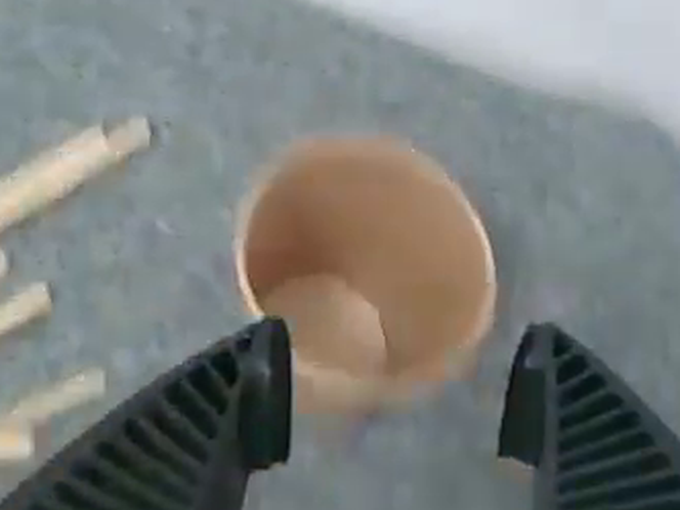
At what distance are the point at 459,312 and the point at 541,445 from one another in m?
0.176

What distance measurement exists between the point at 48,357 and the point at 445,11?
22.6cm

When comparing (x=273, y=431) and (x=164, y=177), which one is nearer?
(x=273, y=431)

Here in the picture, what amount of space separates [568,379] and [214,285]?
0.787ft

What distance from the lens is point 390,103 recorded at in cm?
39.2

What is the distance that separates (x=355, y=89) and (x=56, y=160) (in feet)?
0.413

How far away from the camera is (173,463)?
103 mm

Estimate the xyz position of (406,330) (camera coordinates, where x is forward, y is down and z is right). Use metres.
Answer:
(0.328, 0.026, 0.023)

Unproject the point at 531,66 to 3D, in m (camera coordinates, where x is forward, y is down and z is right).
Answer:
(0.416, -0.085, 0.087)

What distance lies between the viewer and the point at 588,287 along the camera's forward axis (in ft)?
1.235

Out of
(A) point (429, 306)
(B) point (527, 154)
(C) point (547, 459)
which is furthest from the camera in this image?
(B) point (527, 154)

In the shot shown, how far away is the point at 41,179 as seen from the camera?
1.140 ft

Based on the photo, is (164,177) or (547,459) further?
(164,177)

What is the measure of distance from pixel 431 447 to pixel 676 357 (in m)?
0.109

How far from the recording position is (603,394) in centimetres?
11.2

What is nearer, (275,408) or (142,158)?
(275,408)

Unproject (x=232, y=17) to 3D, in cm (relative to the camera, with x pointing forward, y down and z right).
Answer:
(39.2, -10.2, -4.6)

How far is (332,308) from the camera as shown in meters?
0.350

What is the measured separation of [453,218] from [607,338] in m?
0.120

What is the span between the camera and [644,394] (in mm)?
363

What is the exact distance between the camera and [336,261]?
34.0 cm

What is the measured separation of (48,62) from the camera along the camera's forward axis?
0.367m

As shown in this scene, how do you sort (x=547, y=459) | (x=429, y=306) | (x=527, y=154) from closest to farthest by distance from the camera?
1. (x=547, y=459)
2. (x=429, y=306)
3. (x=527, y=154)
